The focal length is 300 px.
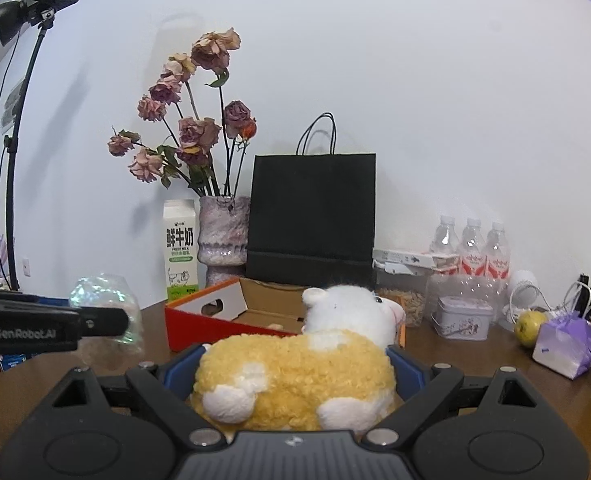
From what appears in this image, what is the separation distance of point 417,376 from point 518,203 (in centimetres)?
66.6

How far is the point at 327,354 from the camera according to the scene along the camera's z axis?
0.367 feet

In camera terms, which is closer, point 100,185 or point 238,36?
point 238,36

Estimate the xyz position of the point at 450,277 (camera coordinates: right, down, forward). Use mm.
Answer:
(321, 70, 564)

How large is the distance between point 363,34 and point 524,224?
1.955 feet

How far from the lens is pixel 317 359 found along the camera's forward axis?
0.361ft

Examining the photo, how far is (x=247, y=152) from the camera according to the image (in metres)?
0.726

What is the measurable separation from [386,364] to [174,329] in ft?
1.194

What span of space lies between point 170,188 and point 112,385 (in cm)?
80.6

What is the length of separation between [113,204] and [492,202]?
1080 millimetres

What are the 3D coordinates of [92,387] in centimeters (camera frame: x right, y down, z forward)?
(-5.8, 4.0, 6.4)

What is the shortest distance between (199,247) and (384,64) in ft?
2.002

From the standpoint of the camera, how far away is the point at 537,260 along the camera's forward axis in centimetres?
54.2

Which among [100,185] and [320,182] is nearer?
[320,182]

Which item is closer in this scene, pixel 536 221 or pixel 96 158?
pixel 536 221

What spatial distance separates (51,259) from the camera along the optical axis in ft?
3.315

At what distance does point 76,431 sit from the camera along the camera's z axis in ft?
0.138

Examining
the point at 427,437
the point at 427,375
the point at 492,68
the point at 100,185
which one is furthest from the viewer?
the point at 100,185

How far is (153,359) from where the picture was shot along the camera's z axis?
37.8cm

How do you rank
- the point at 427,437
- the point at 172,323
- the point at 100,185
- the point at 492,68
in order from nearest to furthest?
1. the point at 427,437
2. the point at 172,323
3. the point at 492,68
4. the point at 100,185

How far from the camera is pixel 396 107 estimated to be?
0.620m

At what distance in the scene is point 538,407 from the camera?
52 mm

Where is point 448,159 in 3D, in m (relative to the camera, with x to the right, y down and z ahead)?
(0.336, -0.188, 0.595)
